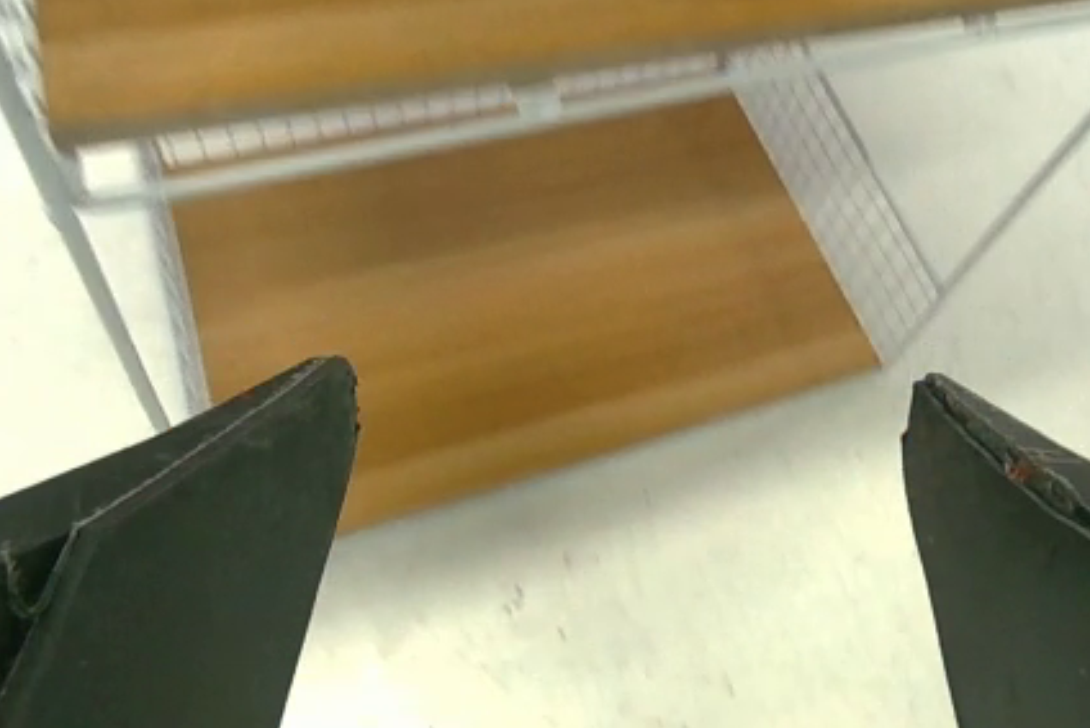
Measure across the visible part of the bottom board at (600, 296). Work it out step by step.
Actual size ≈ 28.5 cm
Opposite edges: (209, 379), (815, 251)
Apparent size = √((815 - 209)² + (379 - 251)²) = 619 px
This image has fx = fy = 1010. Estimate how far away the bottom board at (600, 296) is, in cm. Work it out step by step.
Depth = focal length × actual size / apparent size = 1010 × 28.5 / 619 = 46.5 cm
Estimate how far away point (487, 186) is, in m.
0.485
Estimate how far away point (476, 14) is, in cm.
22.3
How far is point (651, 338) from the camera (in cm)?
46.0
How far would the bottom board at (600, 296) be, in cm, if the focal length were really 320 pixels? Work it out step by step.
Depth = focal length × actual size / apparent size = 320 × 28.5 / 619 = 14.7 cm
